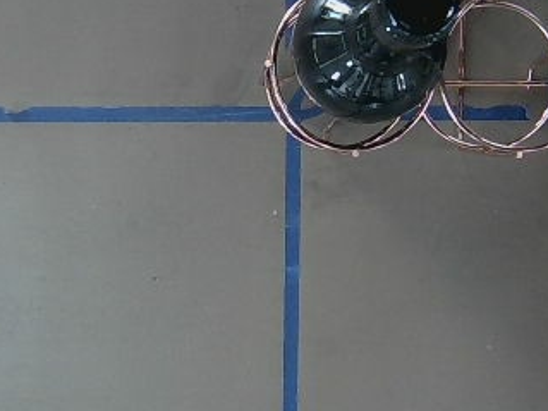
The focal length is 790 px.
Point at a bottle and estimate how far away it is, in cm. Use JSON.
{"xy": [373, 26], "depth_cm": 29.6}
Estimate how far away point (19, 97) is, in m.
0.520
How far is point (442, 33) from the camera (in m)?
0.274
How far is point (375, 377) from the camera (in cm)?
54.2
